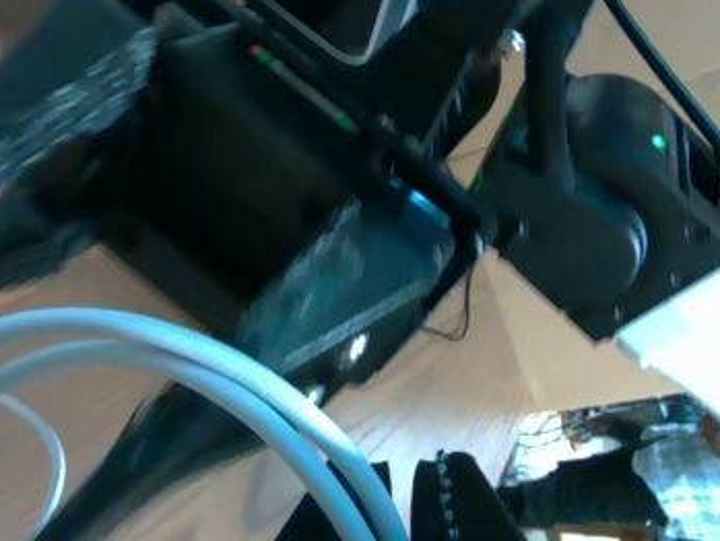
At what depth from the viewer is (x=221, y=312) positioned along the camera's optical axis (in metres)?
0.16

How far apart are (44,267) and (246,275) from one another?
49 mm

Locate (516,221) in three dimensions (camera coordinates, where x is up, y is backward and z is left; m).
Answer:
(0.014, -0.192, -0.046)

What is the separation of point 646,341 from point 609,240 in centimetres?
5.0

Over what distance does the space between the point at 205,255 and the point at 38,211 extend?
37mm

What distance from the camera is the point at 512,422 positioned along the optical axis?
92.4 centimetres

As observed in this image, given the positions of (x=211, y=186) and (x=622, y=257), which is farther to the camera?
(x=622, y=257)

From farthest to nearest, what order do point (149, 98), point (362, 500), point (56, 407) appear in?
point (56, 407), point (149, 98), point (362, 500)

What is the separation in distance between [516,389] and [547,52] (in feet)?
2.76

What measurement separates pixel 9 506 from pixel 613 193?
33.6 cm

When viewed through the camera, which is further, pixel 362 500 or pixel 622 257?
pixel 622 257

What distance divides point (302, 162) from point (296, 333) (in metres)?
0.04

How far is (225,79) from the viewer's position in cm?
13.8

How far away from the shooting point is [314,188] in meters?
0.14

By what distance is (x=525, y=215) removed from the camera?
0.621ft

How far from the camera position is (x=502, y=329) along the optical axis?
0.97m

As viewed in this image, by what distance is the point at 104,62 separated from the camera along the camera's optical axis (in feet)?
0.43

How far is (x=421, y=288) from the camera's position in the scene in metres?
0.13

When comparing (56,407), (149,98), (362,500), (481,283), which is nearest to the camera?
(362,500)

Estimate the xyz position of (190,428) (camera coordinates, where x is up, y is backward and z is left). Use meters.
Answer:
(-0.023, -0.102, 0.025)

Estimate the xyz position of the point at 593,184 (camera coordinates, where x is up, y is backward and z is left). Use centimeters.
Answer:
(2.4, -18.5, -6.6)

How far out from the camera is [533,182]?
0.601ft

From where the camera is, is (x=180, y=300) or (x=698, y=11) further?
(x=698, y=11)
